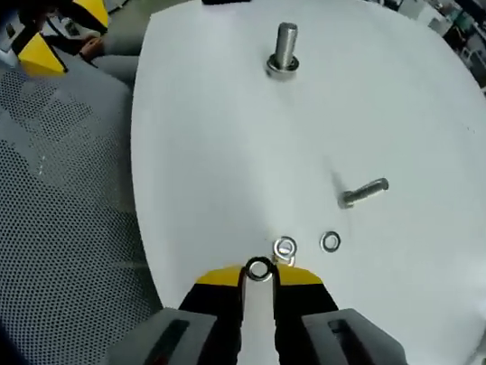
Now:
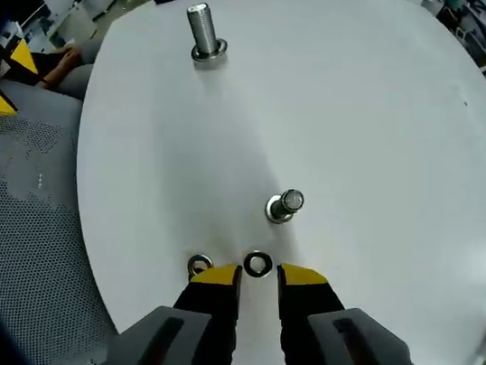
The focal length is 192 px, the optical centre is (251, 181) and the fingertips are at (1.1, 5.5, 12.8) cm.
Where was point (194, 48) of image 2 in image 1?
[270, 59]
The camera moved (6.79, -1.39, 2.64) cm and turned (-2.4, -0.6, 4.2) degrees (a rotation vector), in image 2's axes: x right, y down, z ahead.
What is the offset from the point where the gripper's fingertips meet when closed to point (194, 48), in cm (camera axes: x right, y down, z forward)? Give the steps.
Same point in image 1: (270, 59)
Lens distortion: too large to triangulate
Estimated depth ~ 15.1 cm
Right of the camera ~ -5.6 cm
Down from the camera ~ -13.3 cm
From the fingertips = (right, down, depth) - fingertips = (-5.6, -13.3, 15.1) - (1.1, 5.5, 12.8) = (-6.7, -18.8, 2.3) cm
Would closing now pinch that exact spot? no
